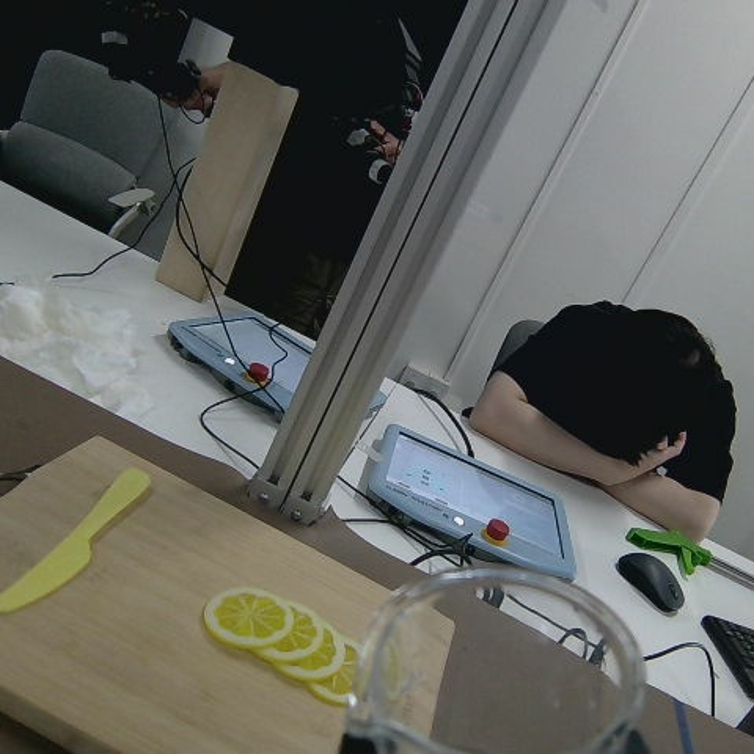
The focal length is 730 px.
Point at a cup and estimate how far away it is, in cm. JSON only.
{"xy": [523, 636], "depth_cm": 17.8}
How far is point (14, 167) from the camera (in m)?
2.242
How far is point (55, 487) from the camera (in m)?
0.525
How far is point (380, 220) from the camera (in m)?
0.555
